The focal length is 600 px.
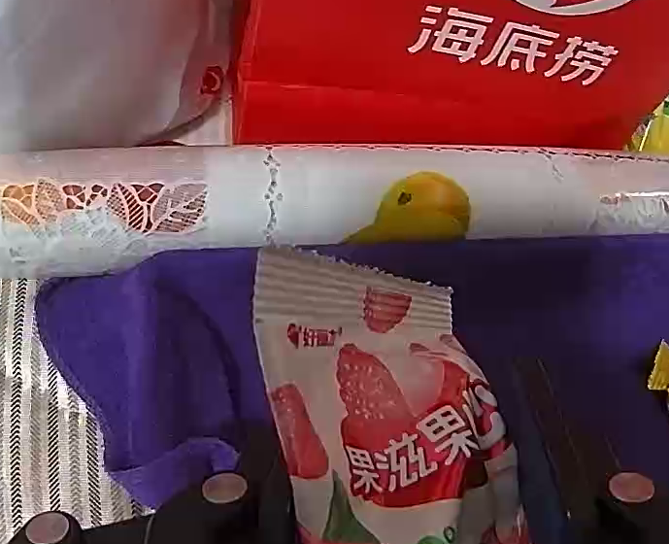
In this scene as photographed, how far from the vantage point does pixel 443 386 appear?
9.2 cm

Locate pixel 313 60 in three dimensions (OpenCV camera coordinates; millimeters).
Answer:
(-10, -87, 236)

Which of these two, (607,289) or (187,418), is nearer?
(187,418)

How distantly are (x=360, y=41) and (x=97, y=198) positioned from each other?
0.119 m

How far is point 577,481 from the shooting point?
0.076 metres

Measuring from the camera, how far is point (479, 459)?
0.089m

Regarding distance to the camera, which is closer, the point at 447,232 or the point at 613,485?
the point at 613,485

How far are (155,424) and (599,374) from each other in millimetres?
200

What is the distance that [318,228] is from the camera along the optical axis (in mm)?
224

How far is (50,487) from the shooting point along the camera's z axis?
0.648 ft

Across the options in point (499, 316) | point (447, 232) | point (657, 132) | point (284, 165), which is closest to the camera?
point (284, 165)

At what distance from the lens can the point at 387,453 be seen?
0.084 meters

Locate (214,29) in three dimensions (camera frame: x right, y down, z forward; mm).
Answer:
(-66, -124, 288)

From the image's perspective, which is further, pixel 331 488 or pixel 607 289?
pixel 607 289

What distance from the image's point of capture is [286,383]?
0.086m

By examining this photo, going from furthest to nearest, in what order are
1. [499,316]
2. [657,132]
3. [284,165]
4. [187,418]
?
[657,132]
[499,316]
[284,165]
[187,418]

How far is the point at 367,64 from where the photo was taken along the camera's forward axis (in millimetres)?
240

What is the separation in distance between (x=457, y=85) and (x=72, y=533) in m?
0.237

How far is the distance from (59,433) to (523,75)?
0.816 feet

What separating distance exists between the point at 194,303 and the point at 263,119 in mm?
94

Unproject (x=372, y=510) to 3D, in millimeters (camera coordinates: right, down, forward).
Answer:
(4, 34, 79)

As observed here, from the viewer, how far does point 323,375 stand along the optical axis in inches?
3.47

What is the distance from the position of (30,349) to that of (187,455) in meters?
0.089
